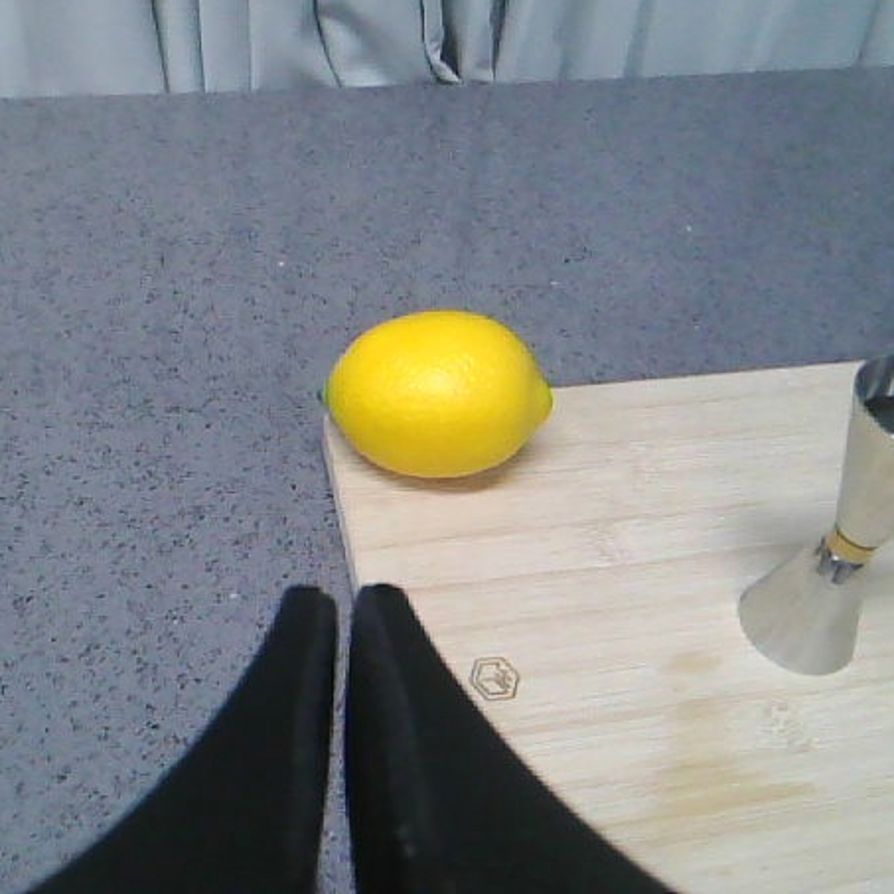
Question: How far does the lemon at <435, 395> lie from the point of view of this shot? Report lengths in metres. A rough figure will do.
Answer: Estimated at 0.37 metres.

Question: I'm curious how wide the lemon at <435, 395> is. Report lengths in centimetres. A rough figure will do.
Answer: My estimate is 8 centimetres.

